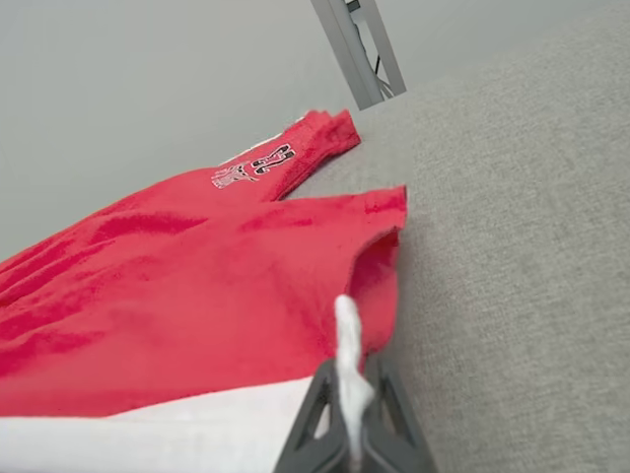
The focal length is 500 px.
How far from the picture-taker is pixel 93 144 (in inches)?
30.94

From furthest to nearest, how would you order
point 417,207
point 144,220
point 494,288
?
point 144,220 > point 417,207 > point 494,288

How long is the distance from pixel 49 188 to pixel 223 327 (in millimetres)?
738

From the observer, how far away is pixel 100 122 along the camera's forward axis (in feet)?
2.519

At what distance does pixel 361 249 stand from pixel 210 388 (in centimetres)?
7.4

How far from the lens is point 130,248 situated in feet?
1.048

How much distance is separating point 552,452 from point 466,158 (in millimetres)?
163

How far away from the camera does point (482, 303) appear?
0.170 m

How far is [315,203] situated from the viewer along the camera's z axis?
23.9cm

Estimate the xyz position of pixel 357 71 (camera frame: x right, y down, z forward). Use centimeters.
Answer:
(5.6, -21.1, 69.5)

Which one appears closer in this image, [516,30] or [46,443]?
[46,443]

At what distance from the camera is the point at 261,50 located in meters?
0.698

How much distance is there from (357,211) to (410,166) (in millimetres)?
63

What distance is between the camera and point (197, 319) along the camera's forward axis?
21.3cm

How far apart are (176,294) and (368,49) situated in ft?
1.785

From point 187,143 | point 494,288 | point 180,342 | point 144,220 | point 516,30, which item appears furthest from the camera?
point 187,143

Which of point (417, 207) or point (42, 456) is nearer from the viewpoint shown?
point (42, 456)

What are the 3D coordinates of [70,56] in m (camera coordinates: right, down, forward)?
(-0.323, -0.234, 0.730)

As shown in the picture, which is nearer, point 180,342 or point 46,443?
point 46,443

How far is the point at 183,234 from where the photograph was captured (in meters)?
0.278

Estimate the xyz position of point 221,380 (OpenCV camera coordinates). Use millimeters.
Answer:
(-33, 50, 173)

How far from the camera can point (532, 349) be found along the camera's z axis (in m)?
0.147

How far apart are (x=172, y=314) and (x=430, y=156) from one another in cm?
15.4
